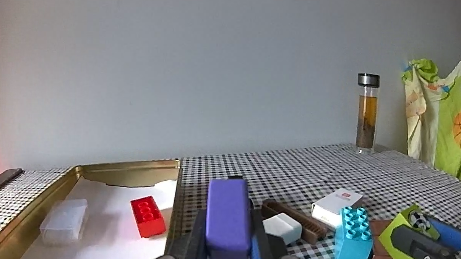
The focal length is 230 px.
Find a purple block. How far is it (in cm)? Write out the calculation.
Position in the image: (228, 213)
Edge pixels: (205, 225), (250, 225)
Apparent size = 250 - 205 = 45 px
Real size ~ 1.9 cm
Distance from the camera = focal length * real size / apparent size = 230 * 1.9 / 45 = 9.7 cm
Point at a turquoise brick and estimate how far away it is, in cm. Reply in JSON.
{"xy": [353, 237], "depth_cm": 18.0}
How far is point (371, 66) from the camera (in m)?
0.574
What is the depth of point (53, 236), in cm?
19.9
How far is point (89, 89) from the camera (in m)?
0.462
